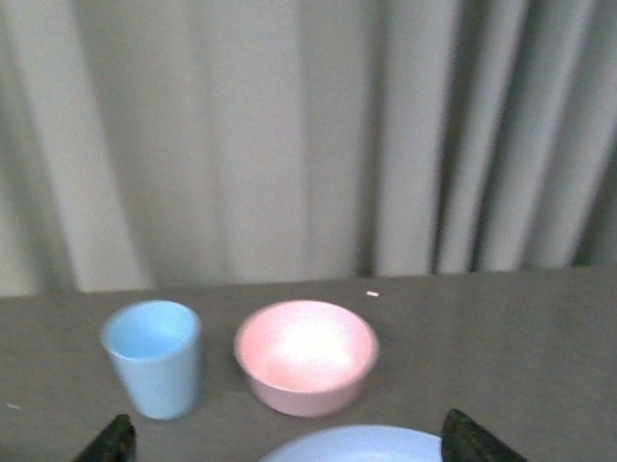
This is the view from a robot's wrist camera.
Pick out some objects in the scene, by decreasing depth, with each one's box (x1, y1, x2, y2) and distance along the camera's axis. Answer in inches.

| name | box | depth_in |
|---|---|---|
| pink bowl | [235, 300, 378, 417] | 21.3 |
| light blue cup | [102, 300, 201, 420] | 19.8 |

